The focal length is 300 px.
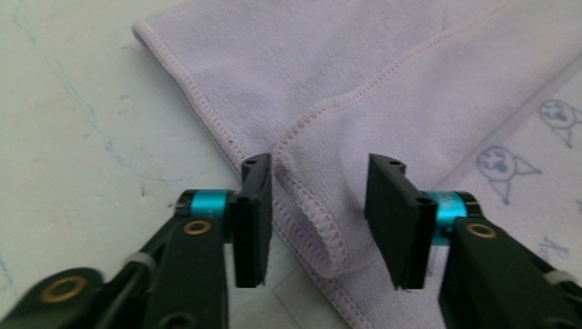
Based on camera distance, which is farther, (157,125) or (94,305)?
(157,125)

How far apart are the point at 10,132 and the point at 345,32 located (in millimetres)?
178

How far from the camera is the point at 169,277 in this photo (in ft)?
0.181

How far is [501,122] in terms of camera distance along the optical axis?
146 millimetres

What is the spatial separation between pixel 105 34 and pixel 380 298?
19.4 cm

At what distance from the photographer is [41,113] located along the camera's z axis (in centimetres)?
14.4

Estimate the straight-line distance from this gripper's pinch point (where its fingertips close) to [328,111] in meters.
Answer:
0.031

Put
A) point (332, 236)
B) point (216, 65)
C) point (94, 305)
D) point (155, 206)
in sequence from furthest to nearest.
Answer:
point (216, 65), point (155, 206), point (332, 236), point (94, 305)

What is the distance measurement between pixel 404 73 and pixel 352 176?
80 millimetres

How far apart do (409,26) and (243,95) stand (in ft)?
0.370

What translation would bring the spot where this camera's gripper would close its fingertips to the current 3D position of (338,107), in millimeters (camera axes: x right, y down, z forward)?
(10, -32, 14)

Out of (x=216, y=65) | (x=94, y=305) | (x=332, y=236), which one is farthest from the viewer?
(x=216, y=65)

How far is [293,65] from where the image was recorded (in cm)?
16.1

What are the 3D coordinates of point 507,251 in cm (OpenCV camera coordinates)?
(4.5, 1.8, 6.2)

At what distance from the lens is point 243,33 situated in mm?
168

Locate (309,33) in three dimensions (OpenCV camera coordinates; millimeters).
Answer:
(10, -76, 171)

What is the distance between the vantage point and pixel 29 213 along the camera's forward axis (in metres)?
0.121

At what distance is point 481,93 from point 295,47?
10.2 centimetres

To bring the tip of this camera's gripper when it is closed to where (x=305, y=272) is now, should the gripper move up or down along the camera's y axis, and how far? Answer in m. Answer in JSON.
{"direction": "down", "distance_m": 0.035}

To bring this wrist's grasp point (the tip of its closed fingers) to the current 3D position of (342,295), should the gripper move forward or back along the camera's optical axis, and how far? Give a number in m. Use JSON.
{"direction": "back", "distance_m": 0.020}

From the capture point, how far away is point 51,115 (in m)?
0.143

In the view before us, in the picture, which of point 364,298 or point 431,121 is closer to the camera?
point 364,298

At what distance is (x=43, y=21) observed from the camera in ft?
0.564

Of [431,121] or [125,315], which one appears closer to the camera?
[125,315]

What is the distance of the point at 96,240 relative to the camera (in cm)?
11.8

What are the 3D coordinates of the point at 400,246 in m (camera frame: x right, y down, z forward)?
(0.028, 0.021, 0.077)
